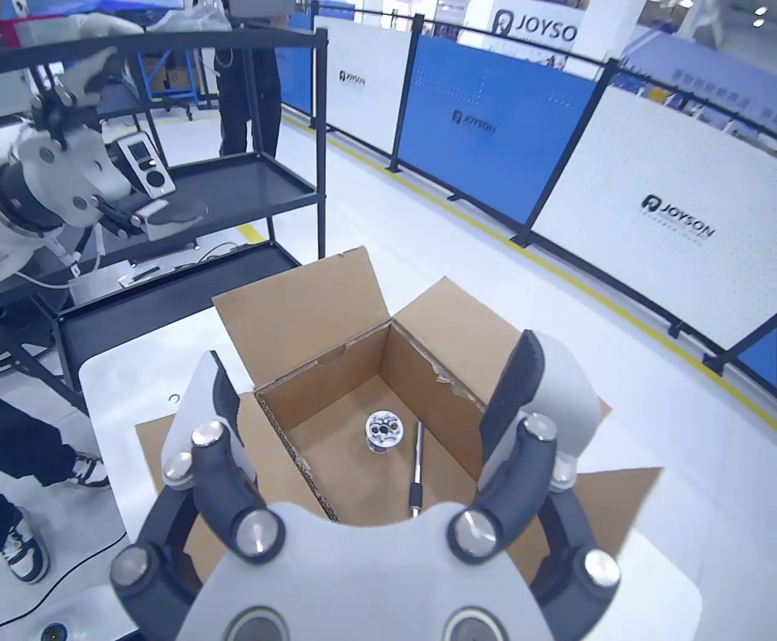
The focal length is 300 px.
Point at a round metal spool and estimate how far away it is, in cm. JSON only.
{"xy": [383, 430], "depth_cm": 44.2}
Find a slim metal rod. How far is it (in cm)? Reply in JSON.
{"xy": [416, 461], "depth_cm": 46.0}
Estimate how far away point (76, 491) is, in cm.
88.5
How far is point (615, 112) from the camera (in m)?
1.442
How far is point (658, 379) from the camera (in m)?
1.484
